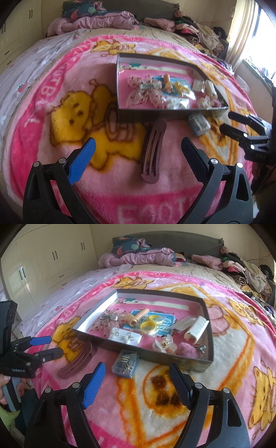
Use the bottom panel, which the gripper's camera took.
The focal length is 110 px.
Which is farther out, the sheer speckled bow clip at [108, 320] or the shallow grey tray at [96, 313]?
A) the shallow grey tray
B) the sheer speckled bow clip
A)
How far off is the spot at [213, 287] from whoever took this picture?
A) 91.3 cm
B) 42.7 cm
B)
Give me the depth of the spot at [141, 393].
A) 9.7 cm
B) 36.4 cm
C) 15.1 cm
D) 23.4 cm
C)
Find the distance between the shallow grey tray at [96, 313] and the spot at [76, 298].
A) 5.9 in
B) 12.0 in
B)
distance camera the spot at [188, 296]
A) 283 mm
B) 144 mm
A)
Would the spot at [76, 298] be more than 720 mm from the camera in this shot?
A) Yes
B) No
B)
